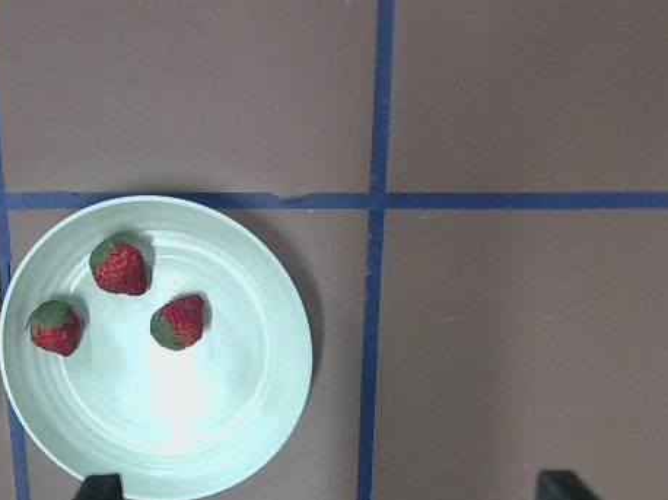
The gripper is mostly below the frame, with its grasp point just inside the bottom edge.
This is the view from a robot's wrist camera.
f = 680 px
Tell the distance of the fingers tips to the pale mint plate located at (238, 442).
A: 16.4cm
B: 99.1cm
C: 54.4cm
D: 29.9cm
D
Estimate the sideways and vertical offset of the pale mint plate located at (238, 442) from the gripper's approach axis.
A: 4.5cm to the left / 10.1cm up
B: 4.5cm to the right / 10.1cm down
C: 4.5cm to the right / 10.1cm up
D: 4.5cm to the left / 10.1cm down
D
